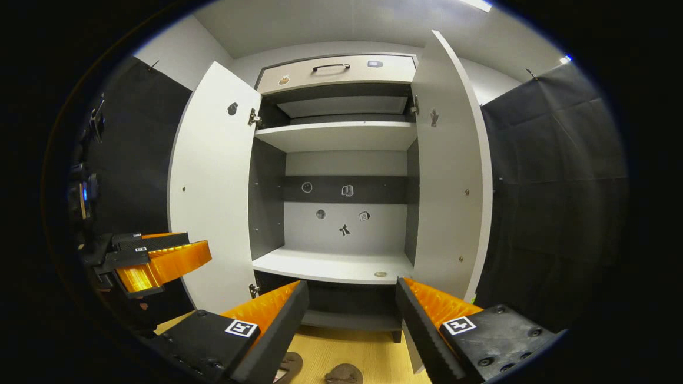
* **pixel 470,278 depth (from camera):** 14.7 cm.
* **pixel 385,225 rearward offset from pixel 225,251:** 33.2 cm.
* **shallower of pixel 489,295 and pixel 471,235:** Pixel 471,235.
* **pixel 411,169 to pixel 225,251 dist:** 64.1 cm.
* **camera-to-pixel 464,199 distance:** 19.7 cm.
